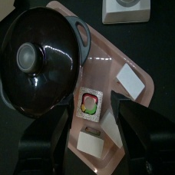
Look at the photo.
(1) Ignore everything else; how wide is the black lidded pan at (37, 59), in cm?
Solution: ~11.1 centimeters
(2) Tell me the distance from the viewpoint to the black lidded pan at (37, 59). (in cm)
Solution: ~13.8 centimeters
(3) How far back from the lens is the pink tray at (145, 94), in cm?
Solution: ~19.6 centimeters
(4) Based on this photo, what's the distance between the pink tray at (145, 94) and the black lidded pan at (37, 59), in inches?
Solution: ~6.6 inches
